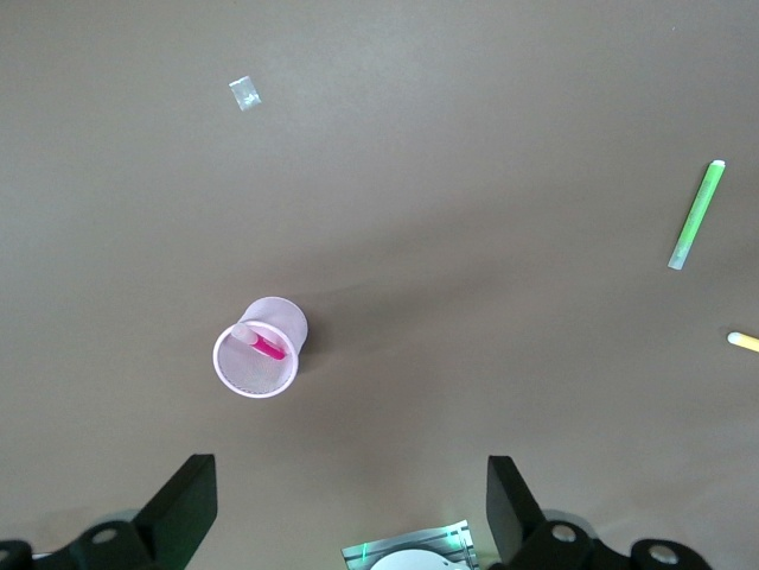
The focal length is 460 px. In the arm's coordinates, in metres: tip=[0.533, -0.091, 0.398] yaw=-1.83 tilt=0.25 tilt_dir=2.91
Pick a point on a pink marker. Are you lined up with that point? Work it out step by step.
Pink marker: pixel (241, 331)
Where the gripper would land: (371, 230)
Gap right in the picture: about -0.136 m
Gap up in the picture: about -0.083 m
Picture right, in the arm's axes = (cos(yaw), sin(yaw)) = (cos(-1.83), sin(-1.83)) = (-0.256, -0.967)
Picture up, in the arm's axes = (-sin(yaw), cos(yaw)) = (0.967, -0.256)
Move = gap right * picture right + gap up * picture up = -0.136 * (-0.256, -0.967) + (-0.083) * (0.967, -0.256) = (-0.045, 0.153) m
Target = tip + move = (0.533, -0.091) + (-0.045, 0.153) = (0.488, 0.062) m
Distance to move = sqrt((-0.045)^2 + 0.153^2) = 0.159 m
Lined up (within 0.02 m)? 0.159 >= 0.02, so no
